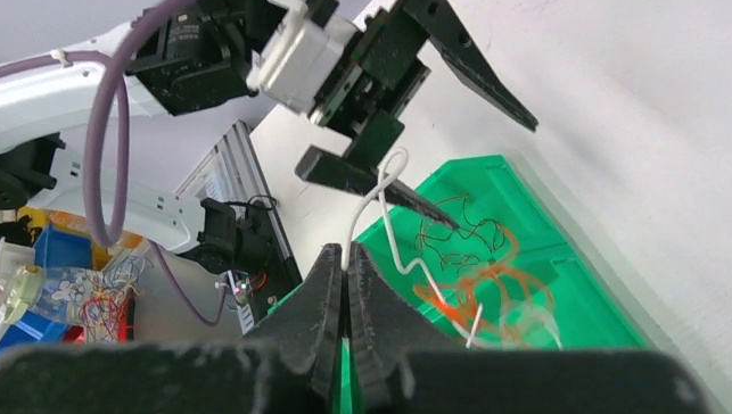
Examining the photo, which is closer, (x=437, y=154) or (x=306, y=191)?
(x=437, y=154)

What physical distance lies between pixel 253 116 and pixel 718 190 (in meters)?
0.75

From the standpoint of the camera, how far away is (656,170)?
0.45m

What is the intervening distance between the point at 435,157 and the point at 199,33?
0.35 m

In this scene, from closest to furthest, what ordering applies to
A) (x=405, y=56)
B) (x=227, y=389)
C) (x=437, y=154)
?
1. (x=227, y=389)
2. (x=405, y=56)
3. (x=437, y=154)

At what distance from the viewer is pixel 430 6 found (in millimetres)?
280

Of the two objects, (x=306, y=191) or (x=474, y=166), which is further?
(x=306, y=191)

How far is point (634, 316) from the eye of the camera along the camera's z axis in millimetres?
424

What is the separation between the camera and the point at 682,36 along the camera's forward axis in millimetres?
470

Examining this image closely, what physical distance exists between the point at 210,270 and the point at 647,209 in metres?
0.55

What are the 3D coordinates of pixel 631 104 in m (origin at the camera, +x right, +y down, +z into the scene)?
(0.257, -0.100, 0.480)

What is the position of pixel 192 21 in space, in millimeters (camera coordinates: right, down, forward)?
(-121, -130, 334)

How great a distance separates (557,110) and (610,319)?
0.23 m

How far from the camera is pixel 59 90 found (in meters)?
0.36

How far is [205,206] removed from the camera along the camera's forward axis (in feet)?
2.24

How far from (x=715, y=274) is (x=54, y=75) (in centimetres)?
54.0

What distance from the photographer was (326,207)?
0.70 meters

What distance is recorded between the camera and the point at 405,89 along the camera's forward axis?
355 millimetres

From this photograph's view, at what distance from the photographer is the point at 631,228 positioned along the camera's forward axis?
0.45m

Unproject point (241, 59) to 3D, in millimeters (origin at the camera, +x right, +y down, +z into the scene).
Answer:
(-89, -105, 345)

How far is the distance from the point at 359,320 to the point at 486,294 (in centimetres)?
37.2

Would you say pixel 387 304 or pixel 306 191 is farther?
pixel 306 191

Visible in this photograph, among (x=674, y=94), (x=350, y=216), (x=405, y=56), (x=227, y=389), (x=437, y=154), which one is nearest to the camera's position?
(x=227, y=389)
